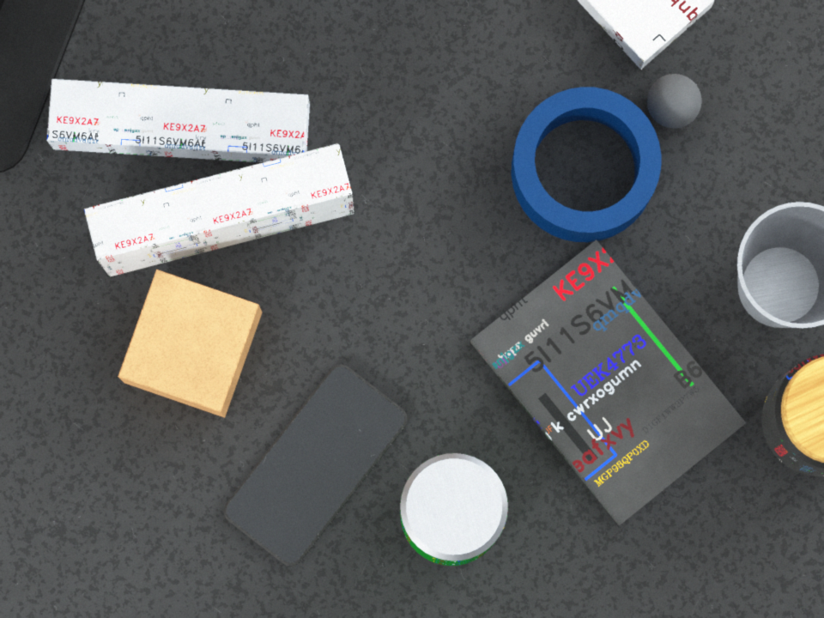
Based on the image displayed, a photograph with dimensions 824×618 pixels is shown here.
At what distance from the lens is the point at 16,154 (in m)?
2.072

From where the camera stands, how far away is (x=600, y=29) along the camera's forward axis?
209.5cm

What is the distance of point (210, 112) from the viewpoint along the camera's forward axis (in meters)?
2.047

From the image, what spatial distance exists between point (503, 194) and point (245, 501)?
294mm

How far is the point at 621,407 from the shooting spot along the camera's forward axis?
6.717 ft

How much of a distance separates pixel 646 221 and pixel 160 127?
36.2 cm

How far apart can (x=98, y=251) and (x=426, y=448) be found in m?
0.280

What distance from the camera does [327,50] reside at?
6.864 feet

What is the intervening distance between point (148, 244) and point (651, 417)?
38.4 cm

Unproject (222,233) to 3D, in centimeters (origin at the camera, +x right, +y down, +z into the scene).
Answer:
(-13.5, -5.3, 201.3)

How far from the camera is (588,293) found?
205.8 cm

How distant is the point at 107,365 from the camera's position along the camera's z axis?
2.063 meters

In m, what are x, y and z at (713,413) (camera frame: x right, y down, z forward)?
(0.218, 0.076, 2.047)

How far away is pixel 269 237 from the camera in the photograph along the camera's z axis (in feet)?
6.807
